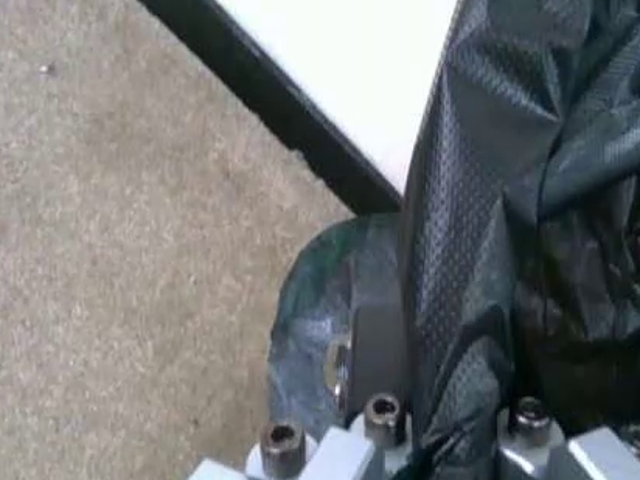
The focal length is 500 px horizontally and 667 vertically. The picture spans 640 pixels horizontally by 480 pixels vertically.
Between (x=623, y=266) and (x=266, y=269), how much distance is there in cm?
35.4

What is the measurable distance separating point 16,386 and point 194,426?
0.114m

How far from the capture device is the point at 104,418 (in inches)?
14.13

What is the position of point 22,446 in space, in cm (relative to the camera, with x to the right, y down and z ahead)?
(-18.5, 9.8, 33.3)

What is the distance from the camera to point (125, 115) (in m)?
0.475

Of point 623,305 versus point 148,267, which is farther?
point 148,267

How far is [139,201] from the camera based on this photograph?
1.457 feet

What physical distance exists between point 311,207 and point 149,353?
0.655 feet

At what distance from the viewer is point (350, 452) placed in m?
0.080

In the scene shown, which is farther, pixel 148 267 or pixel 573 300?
pixel 148 267

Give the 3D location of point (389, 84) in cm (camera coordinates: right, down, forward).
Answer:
(6.5, -10.7, 47.1)

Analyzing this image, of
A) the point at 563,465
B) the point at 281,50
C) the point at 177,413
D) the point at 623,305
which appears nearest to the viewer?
the point at 563,465

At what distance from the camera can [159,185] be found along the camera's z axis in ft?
1.504

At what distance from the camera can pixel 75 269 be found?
39.6 cm

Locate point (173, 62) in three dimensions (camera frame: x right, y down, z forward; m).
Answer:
(-0.142, -0.129, 0.526)

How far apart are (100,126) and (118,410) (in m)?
0.192

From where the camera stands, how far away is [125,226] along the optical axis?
42.9cm

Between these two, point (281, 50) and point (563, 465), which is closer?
point (563, 465)

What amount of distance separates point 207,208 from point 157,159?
0.173 feet

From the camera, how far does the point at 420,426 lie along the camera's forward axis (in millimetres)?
95

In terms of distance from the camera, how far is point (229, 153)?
50.8 centimetres

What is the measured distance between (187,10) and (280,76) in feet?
0.336

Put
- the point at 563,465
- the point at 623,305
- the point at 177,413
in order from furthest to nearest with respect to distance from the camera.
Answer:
1. the point at 177,413
2. the point at 623,305
3. the point at 563,465
